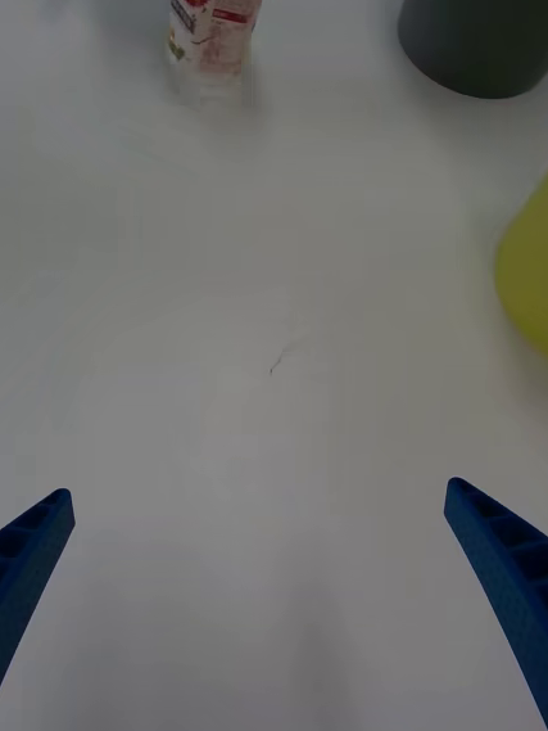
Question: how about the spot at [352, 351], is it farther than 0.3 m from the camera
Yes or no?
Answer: Yes

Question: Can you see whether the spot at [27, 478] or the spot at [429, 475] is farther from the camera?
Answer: spot at [429, 475]

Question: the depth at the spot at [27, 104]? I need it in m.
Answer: 0.383

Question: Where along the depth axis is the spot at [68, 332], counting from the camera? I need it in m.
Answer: 0.324

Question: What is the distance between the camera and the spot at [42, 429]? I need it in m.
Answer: 0.297

